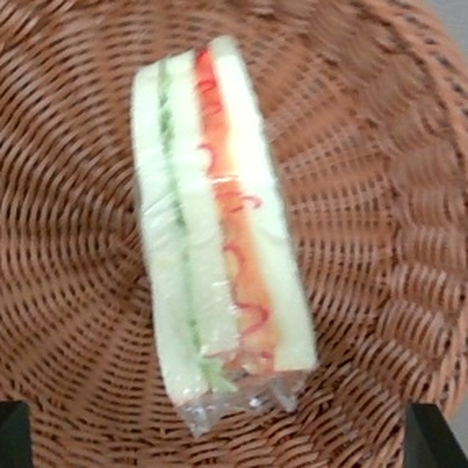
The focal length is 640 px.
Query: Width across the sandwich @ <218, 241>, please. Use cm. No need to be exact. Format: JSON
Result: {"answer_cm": 5}
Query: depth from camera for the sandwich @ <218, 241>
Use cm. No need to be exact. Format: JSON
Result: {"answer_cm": 21}
